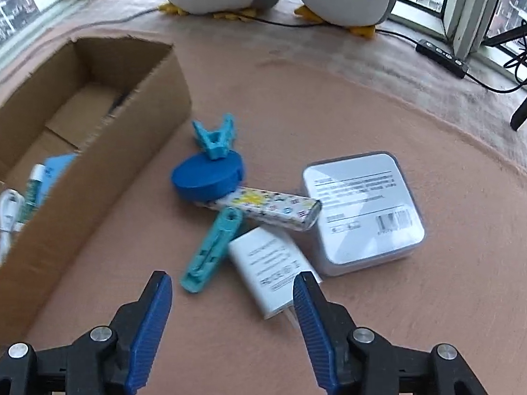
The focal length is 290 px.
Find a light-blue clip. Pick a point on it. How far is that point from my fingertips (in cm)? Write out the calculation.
Where the fingertips would meet: pixel (233, 283), depth ≈ 12.9 cm
Light-blue clip: pixel (212, 250), depth ≈ 16.8 cm
Forward = object depth - fingertip depth = 16.8 - 12.9 = 3.9 cm
Right of the fingertips ≈ -1.2 cm
Down from the fingertips ≈ -0.8 cm
Straight-line distance = √(forward² + right² + down²) = √(3.9² + (-1.2)² + (-0.8)²) = 4.2 cm
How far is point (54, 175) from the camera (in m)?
0.221
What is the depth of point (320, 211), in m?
0.154
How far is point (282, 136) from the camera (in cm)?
22.3
